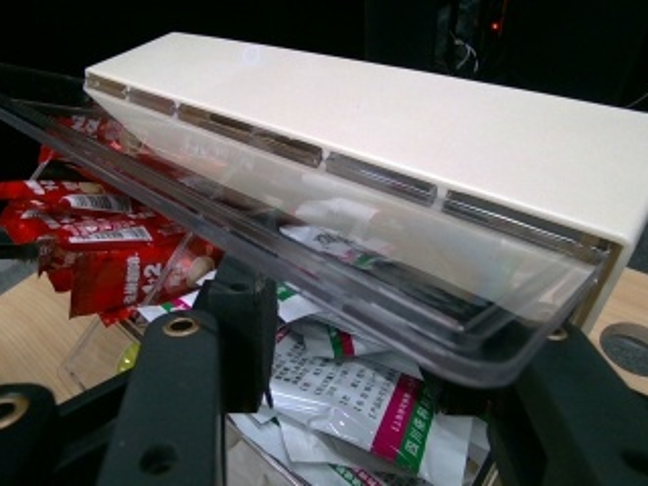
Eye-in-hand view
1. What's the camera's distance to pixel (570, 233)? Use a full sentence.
The camera sees pixel (570, 233) at a depth of 10.6 cm.
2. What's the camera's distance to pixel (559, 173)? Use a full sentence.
The camera sees pixel (559, 173) at a depth of 12.4 cm.
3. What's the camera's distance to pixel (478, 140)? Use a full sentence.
The camera sees pixel (478, 140) at a depth of 14.1 cm.
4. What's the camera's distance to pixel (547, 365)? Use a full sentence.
The camera sees pixel (547, 365) at a depth of 6.7 cm.
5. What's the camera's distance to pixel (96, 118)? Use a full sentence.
The camera sees pixel (96, 118) at a depth of 21.9 cm.
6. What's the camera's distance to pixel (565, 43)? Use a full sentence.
The camera sees pixel (565, 43) at a depth of 147.8 cm.
